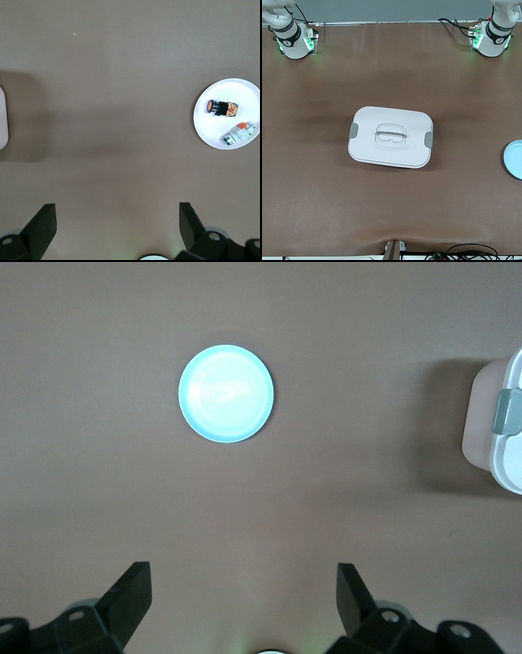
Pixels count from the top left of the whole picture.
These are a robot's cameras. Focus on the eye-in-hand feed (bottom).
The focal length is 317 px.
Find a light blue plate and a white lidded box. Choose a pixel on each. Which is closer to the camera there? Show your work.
Light blue plate: pixel (225, 393), depth ≈ 61.9 cm
White lidded box: pixel (498, 426), depth ≈ 45.5 cm
Comparison: 45.5 < 61.9
Answer: white lidded box
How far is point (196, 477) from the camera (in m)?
0.66
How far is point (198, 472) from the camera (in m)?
0.66
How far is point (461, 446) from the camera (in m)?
0.61
